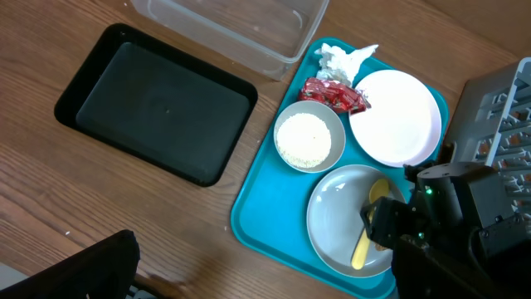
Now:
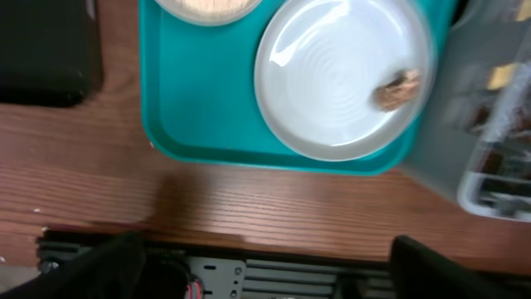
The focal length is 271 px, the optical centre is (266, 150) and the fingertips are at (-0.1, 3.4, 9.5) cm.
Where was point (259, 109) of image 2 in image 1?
[306, 226]
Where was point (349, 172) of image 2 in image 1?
[351, 292]
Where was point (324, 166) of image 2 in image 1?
[336, 282]
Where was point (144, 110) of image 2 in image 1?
[235, 205]
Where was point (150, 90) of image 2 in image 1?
[244, 194]
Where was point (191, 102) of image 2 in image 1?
[263, 209]
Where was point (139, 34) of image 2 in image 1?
[254, 162]
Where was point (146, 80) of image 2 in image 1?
[245, 187]
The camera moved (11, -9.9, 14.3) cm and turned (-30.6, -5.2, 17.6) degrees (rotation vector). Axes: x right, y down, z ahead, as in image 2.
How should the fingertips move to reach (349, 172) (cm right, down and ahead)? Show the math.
In image 1: (351, 292)
Lens distortion: small
With the camera's turn undone = (351, 292) rotated by (30.6, 5.2, -17.6) degrees = (385, 107)
Shift in y = 107 − 172 = -65 px
Pixels from centre = 107 − 150 = -43 px
Depth = (focal length × move down − pixels from centre × move ahead) / shift = (271 × (-9.9) − (-43) × 14.3) / (-65) = (-2682.9 − (-614.9)) / (-65) = -2068 / (-65) = 31.8 cm
Right of the camera = (x − centre x) × depth / focal length = (349 − 266) × 31.8 / 271 = 9.7 cm
Down from the camera = (y − centre y) × depth / focal length = (172 − 150) × 31.8 / 271 = 2.6 cm
Offset = (right, down, depth) − fingertips = (9.7, 2.6, 31.8) − (-0.1, 3.4, 9.5) = (9.8, -0.8, 22.3) cm
Between the fingers? no
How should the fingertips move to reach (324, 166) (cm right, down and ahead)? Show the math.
In image 1: (336, 282)
Lens distortion: small
With the camera's turn undone = (336, 282) rotated by (30.6, 5.2, -17.6) degrees = (370, 103)
Shift in y = 103 − 166 = -63 px
Pixels from centre = 103 − 150 = -47 px
Depth = (focal length × move down − pixels from centre × move ahead) / shift = (271 × (-9.9) − (-47) × 14.3) / (-63) = (-2682.9 − (-672.1)) / (-63) = -2010.8 / (-63) = 31.9 cm
Right of the camera = (x − centre x) × depth / focal length = (324 − 266) × 31.9 / 271 = 6.8 cm
Down from the camera = (y − centre y) × depth / focal length = (166 − 150) × 31.9 / 271 = 1.9 cm
Offset = (right, down, depth) − fingertips = (6.8, 1.9, 31.9) − (-0.1, 3.4, 9.5) = (6.9, -1.5, 22.4) cm
Between the fingers? no
